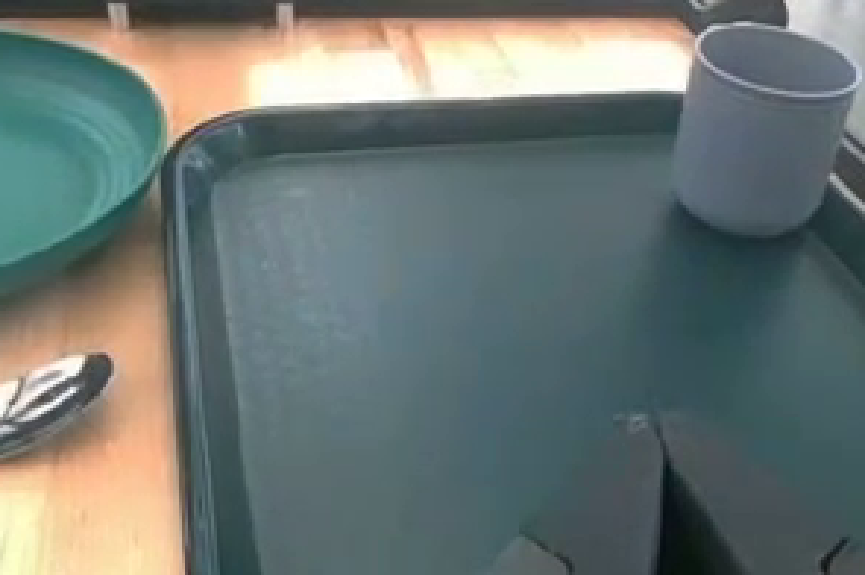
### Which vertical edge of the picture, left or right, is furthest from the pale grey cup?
left

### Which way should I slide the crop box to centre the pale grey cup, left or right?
right

